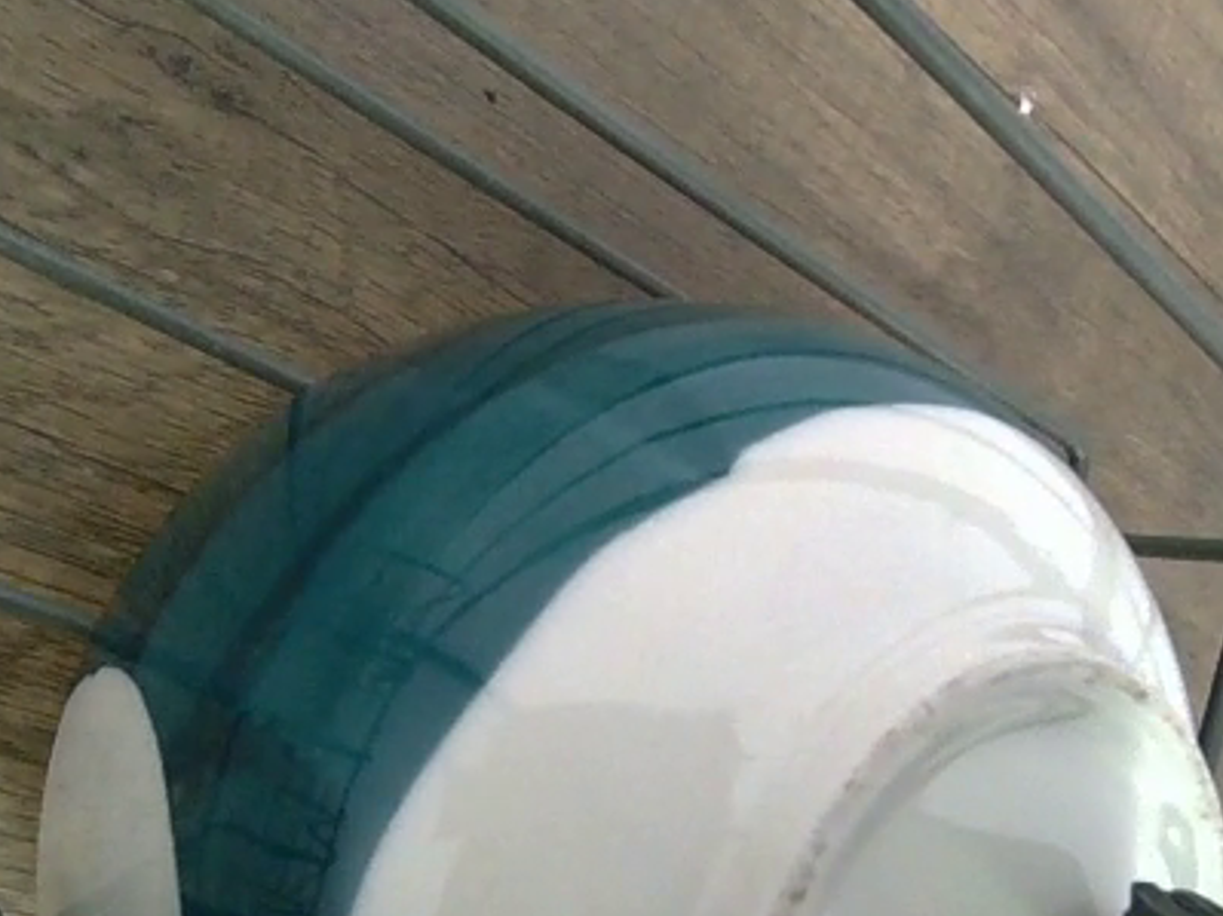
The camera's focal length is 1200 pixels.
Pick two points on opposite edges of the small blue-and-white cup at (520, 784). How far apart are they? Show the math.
Actual size ~ 10.0 cm
Edge pixels: (47, 784), (1215, 784)
Size in pixels = 1215 - 47 = 1168 px
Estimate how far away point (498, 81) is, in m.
0.154
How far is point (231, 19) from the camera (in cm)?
13.3
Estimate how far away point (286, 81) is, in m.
0.139
